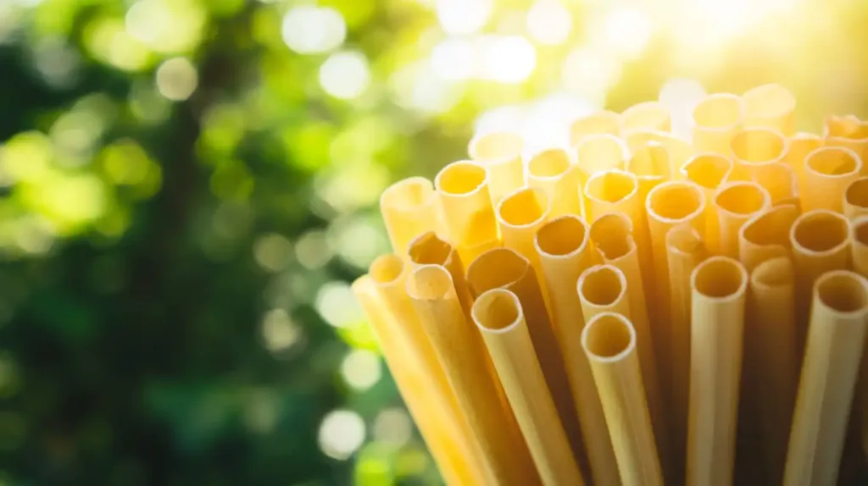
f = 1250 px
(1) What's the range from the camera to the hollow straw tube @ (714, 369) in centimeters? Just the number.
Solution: 16.0
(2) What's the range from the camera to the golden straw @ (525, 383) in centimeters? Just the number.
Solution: 16.7
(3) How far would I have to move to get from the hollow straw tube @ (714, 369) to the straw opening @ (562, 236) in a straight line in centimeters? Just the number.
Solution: 2.8
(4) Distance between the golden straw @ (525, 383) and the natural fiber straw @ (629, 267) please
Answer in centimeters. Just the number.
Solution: 2.1
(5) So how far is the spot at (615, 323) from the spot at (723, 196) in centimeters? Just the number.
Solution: 2.6
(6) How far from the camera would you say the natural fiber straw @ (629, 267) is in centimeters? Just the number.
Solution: 16.5
